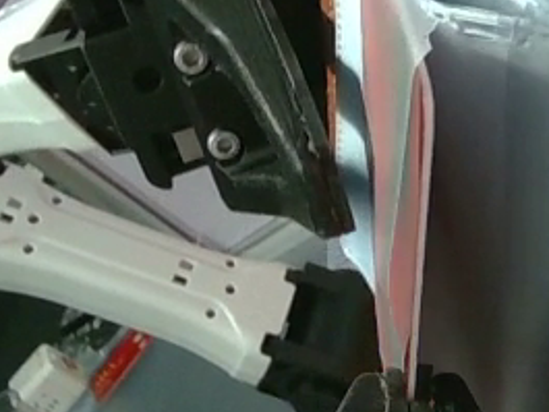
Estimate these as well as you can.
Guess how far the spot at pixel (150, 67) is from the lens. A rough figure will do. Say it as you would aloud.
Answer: twenty centimetres
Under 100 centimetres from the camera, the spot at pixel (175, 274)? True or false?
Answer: true
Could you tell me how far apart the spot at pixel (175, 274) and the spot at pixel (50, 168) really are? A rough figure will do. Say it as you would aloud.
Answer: thirty-four centimetres
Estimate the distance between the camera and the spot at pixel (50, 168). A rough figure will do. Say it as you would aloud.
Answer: seventy-nine centimetres
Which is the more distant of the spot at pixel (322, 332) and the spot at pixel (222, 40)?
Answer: the spot at pixel (322, 332)
